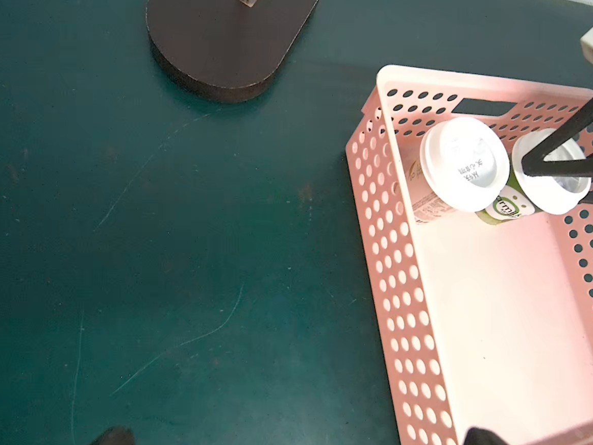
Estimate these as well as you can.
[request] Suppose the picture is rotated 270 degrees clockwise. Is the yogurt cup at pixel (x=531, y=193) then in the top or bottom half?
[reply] top
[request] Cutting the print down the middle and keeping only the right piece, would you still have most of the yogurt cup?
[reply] yes
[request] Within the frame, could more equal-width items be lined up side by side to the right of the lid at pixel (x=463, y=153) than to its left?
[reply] no
